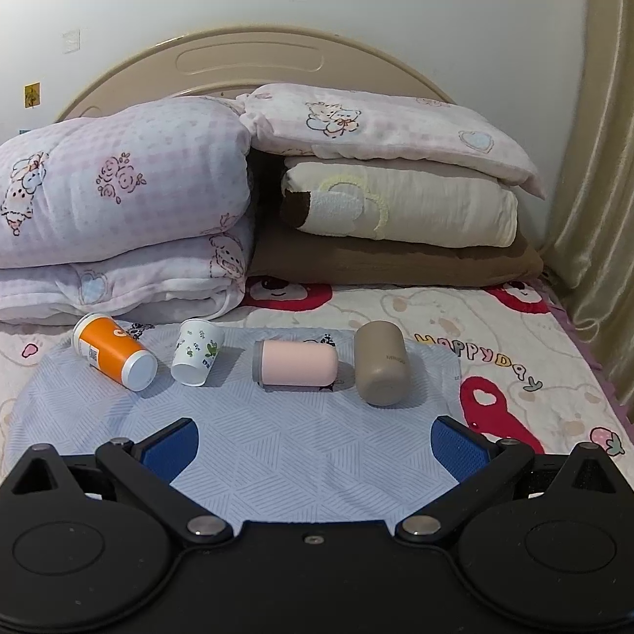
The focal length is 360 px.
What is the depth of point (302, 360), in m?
0.48
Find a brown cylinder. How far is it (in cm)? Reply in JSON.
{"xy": [381, 364], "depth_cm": 46.2}
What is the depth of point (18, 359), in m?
0.52
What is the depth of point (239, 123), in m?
0.48
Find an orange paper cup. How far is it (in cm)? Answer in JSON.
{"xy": [99, 340], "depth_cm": 46.5}
